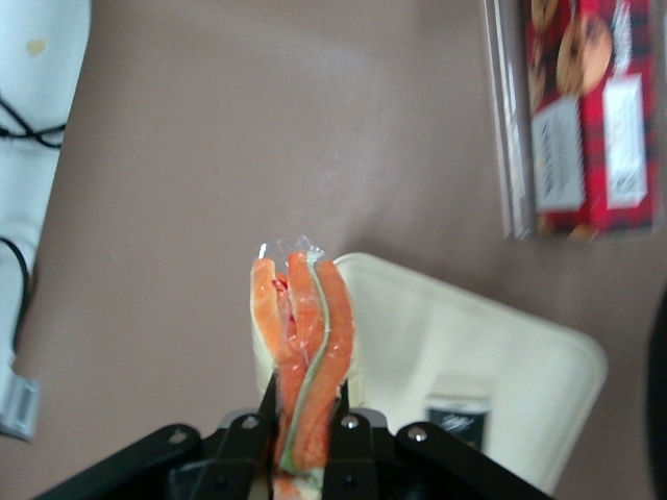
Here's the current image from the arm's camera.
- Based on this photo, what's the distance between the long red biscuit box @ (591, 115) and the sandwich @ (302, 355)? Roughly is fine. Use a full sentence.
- The actual distance between the long red biscuit box @ (591, 115) and the sandwich @ (302, 355) is close to 23 centimeters.
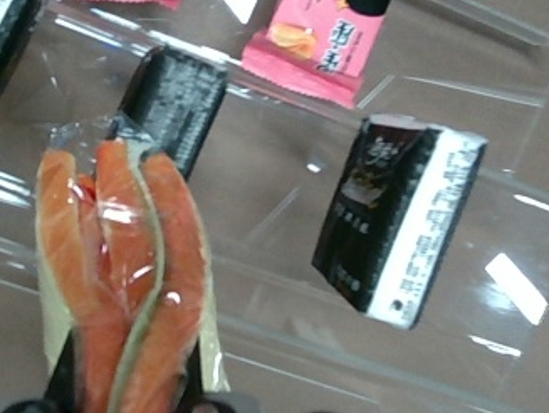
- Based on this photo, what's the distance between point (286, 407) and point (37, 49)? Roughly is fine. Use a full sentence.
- The actual distance between point (286, 407) and point (37, 49) is close to 26 centimeters.
